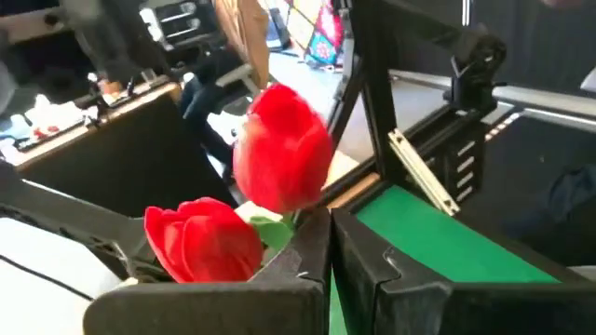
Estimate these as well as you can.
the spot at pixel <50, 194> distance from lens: 0.4 m
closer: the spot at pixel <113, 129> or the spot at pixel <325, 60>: the spot at pixel <113, 129>
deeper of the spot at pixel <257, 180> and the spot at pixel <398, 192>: the spot at pixel <398, 192>
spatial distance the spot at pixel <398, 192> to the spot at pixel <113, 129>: 1.4 m
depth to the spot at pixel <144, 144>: 1.5 m
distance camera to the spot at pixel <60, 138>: 1.3 m
